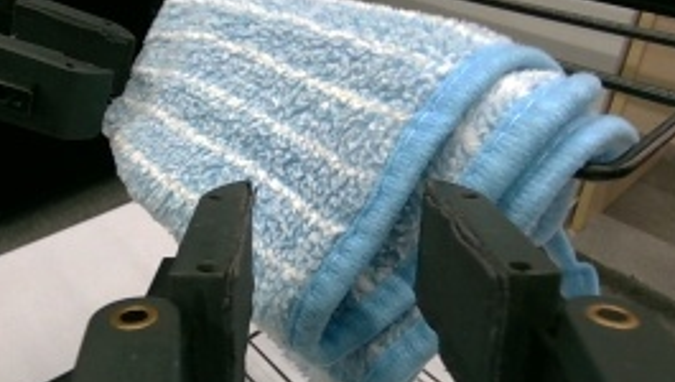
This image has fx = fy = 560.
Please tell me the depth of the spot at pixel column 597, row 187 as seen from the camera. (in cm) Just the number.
146.5
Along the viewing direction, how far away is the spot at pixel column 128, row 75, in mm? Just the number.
197
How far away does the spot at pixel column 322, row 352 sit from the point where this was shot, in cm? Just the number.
14.4
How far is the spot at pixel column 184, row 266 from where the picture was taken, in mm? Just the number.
73
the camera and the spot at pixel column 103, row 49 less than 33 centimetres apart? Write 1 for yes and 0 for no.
1
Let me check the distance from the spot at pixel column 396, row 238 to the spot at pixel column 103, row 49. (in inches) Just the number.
4.8
